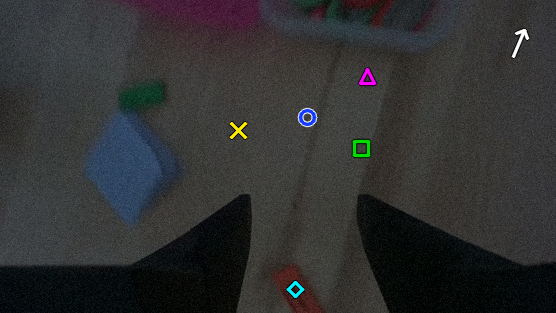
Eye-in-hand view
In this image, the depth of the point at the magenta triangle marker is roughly 22.0 cm.
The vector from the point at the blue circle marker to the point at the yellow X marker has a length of 6.0 cm.
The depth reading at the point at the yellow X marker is 24.0 cm.
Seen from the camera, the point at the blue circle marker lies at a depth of 22.9 cm.
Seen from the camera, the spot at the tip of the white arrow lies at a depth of 20.0 cm.
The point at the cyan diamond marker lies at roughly 22.1 cm from the camera.
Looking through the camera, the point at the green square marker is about 21.9 cm away.
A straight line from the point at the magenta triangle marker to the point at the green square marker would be 5.7 cm long.
